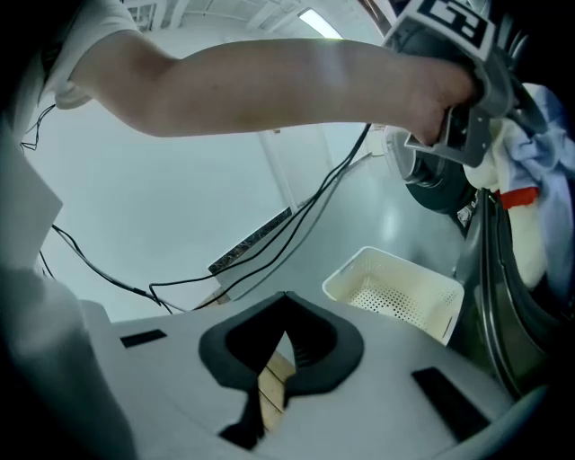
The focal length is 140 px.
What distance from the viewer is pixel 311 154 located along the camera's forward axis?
1605mm

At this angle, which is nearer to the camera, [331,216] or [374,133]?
[331,216]

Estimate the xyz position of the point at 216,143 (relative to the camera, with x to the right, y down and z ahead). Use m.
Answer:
(-0.535, -0.620, 0.836)

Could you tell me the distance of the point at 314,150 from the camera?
1636mm

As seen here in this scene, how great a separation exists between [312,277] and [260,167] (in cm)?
98.2

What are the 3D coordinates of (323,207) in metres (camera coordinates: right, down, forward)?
(0.351, -0.189, 1.305)

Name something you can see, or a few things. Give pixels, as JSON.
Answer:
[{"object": "basket", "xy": [441, 324]}]

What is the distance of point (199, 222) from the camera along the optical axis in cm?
82.8

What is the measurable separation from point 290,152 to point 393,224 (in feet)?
3.935

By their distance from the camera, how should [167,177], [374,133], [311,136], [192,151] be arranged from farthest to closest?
[374,133], [311,136], [192,151], [167,177]

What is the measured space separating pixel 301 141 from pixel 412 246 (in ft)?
5.018

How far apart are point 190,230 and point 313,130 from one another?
185.3 cm

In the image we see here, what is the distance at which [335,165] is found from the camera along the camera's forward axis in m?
2.064

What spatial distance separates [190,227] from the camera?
787mm

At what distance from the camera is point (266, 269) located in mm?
819

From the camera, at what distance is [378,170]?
188.5cm

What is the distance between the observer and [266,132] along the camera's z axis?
110.8 cm

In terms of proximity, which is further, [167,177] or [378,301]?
[167,177]
